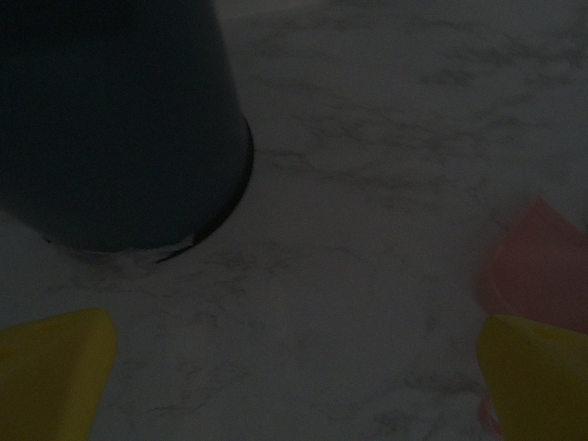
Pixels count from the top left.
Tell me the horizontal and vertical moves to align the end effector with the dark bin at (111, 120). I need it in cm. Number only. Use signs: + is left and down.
[9.5, -2.7]

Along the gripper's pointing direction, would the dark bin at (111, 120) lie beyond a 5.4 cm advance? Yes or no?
Yes.

